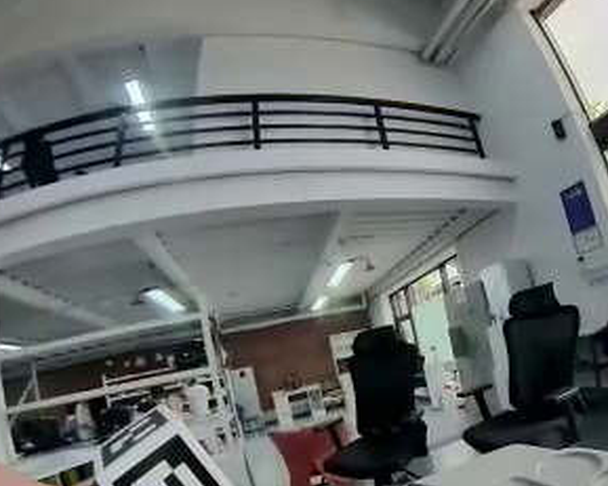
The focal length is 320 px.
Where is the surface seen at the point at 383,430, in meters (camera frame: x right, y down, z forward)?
(0.448, 1.160, 1.715)

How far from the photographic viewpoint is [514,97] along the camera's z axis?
302.1 centimetres

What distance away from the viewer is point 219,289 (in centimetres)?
473.8

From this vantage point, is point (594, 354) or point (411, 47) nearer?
point (594, 354)

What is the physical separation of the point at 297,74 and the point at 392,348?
3089 mm

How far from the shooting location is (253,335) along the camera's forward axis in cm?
519.3

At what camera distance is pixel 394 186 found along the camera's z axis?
2.890 m

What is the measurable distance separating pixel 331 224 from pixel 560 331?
2.505 meters

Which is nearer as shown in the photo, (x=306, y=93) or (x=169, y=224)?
(x=169, y=224)

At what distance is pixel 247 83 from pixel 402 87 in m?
1.751

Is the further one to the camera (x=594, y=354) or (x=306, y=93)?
(x=306, y=93)

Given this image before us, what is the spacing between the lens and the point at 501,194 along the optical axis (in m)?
3.048

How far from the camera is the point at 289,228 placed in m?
3.597

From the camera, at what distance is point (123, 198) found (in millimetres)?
2586

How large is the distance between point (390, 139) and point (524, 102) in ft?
5.034

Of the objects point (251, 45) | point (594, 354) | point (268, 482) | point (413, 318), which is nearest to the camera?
point (594, 354)

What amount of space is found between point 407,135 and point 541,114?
4.722 ft

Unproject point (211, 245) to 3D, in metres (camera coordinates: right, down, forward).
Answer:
(-1.000, 0.006, 3.627)

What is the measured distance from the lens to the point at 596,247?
2.074 metres

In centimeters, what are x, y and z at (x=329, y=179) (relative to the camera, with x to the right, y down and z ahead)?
(20.3, -54.3, 282.5)

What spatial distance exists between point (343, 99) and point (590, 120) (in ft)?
8.197

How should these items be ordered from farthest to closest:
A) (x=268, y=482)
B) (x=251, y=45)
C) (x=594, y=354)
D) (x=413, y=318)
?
(x=413, y=318)
(x=251, y=45)
(x=268, y=482)
(x=594, y=354)

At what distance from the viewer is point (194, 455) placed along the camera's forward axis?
0.603ft
